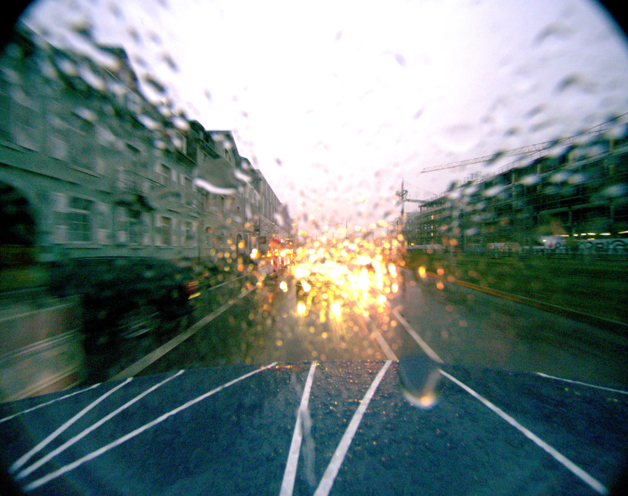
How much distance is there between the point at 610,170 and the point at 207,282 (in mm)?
57618

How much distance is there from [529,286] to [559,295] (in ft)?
6.96

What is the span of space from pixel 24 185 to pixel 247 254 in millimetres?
27648

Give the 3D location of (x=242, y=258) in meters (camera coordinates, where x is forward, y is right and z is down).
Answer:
(31.97, -10.60, 1.21)

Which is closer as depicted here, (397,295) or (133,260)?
(397,295)

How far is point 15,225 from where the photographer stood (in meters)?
7.46

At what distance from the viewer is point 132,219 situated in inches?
501

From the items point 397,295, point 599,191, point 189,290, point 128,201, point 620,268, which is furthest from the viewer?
point 599,191

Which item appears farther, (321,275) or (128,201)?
(128,201)

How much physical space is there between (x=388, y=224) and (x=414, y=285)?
2192 cm

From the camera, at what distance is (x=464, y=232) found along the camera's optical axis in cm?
7176

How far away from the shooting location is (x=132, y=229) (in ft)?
42.1

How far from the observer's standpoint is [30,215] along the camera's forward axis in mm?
7908

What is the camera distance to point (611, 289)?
32.5 ft

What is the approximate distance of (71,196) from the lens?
29.9ft

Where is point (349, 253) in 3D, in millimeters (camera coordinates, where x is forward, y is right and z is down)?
(54079, 8369, 731)

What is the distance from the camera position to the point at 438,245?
222 feet

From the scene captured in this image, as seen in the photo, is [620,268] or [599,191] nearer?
[620,268]

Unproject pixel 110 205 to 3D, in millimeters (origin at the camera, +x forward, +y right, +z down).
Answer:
(10829, -10058, -2198)

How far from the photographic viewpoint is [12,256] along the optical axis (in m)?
7.43

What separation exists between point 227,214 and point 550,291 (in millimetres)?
26465

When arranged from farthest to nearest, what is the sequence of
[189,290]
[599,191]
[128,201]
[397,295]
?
[599,191] > [128,201] > [397,295] > [189,290]

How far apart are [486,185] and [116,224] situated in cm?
7467
